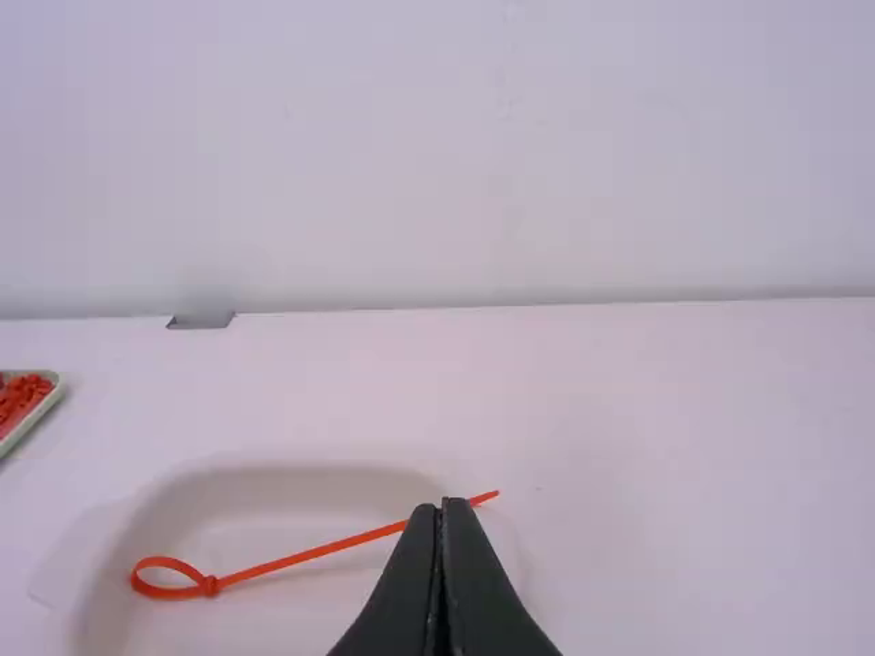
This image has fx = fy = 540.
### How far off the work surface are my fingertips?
about 193 mm

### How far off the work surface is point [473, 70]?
about 231 mm

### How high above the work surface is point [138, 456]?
about 0 mm

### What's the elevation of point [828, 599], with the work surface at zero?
about 0 mm

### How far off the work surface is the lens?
about 271 mm

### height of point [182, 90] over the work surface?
about 220 mm

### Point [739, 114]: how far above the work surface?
about 189 mm

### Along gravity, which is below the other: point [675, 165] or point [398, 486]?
point [398, 486]

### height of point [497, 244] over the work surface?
about 63 mm

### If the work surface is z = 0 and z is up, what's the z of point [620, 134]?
about 172 mm

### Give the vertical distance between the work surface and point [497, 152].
about 158 mm

